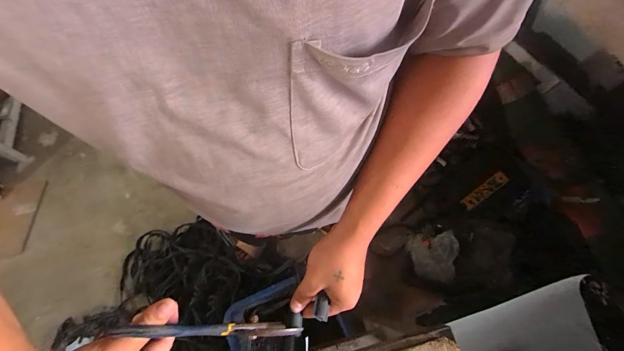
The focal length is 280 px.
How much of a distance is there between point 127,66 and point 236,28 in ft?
0.206

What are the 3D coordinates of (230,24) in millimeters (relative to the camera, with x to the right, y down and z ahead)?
(-39, -73, 134)

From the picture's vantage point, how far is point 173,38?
14.0cm

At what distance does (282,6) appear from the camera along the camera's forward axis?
5.04 inches

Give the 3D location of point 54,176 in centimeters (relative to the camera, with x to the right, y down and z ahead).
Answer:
(-132.5, 0.3, 142.8)

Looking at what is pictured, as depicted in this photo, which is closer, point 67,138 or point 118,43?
point 118,43

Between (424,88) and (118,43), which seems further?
(424,88)

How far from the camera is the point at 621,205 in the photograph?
0.930 metres

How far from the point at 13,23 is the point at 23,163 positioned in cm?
187.1

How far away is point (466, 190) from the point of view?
1.231m

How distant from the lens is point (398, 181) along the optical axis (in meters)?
0.294

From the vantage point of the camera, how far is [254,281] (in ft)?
3.559

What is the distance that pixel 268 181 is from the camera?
0.234m

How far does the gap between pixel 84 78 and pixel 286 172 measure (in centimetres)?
14.0

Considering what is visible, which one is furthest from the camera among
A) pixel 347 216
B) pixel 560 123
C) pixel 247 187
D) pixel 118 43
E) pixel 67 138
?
pixel 67 138

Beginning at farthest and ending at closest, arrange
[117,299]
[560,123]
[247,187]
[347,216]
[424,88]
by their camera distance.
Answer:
[117,299] > [560,123] > [347,216] > [424,88] > [247,187]

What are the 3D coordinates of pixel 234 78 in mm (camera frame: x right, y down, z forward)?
(-45, -56, 161)

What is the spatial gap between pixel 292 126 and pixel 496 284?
3.765 ft

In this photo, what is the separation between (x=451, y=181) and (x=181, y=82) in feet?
4.400

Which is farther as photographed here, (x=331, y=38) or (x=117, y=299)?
(x=117, y=299)

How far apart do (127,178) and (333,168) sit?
1.471 meters

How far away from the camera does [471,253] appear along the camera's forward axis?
1107 millimetres

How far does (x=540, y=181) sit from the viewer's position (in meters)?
1.044
